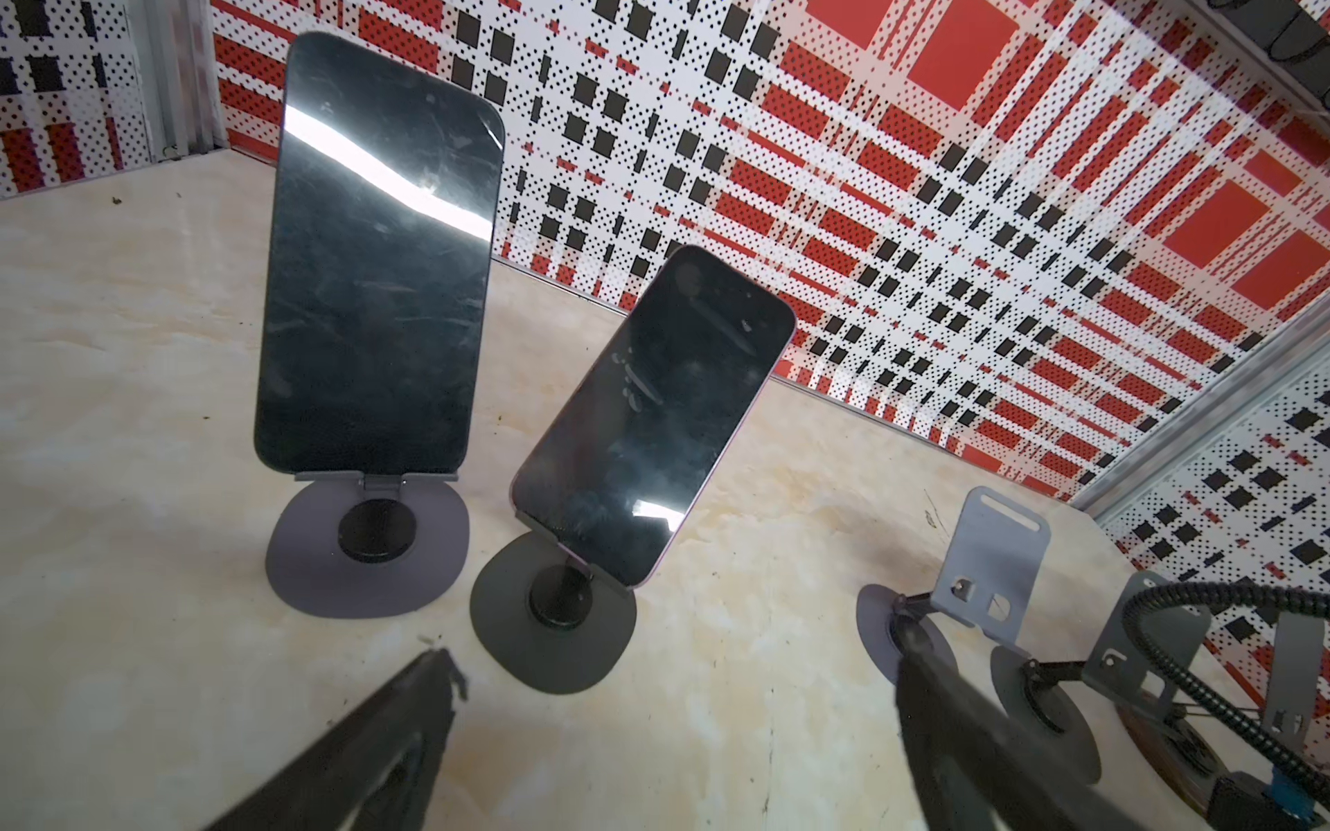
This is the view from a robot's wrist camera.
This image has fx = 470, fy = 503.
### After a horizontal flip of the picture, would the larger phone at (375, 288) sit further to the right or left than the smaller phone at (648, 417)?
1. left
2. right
2

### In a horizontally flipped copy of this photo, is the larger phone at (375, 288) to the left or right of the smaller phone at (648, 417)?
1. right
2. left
1

